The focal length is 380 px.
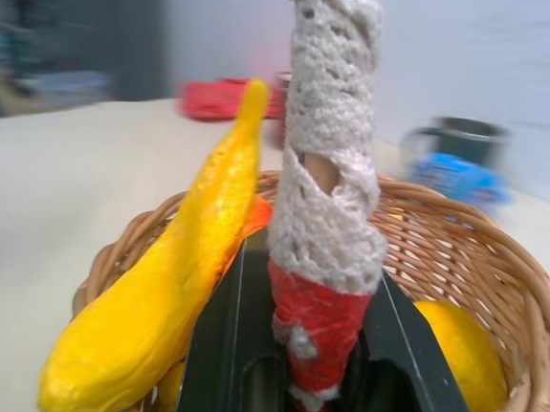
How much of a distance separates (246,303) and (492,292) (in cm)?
15.7

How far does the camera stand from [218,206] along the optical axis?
0.122 metres

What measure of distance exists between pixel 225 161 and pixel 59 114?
0.828 m

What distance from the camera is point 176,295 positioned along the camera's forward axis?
111 millimetres

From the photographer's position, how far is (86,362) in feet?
0.315

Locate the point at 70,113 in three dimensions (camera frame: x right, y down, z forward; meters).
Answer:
(-0.447, -0.203, 0.813)

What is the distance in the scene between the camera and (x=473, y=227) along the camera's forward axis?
0.193 metres

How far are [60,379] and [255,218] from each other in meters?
0.074

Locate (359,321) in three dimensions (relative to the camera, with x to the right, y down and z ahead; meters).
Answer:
(0.013, 0.018, 0.057)

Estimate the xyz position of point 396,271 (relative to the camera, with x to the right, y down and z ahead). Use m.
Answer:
(0.075, 0.040, 0.234)

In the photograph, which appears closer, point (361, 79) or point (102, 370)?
point (361, 79)

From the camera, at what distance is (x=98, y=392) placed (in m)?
0.093

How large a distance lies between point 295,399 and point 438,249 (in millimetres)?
175

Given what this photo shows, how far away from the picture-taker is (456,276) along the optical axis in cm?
20.4

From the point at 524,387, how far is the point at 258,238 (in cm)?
9.5

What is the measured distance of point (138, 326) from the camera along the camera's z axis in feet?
0.348

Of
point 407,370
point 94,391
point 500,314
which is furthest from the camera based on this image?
point 500,314

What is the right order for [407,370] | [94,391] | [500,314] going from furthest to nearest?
1. [500,314]
2. [94,391]
3. [407,370]

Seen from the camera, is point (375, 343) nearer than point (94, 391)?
Yes

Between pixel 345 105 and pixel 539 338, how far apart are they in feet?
0.380

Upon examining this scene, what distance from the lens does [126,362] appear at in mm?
99

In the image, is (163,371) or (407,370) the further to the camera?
(163,371)

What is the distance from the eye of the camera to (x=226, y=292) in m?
0.067
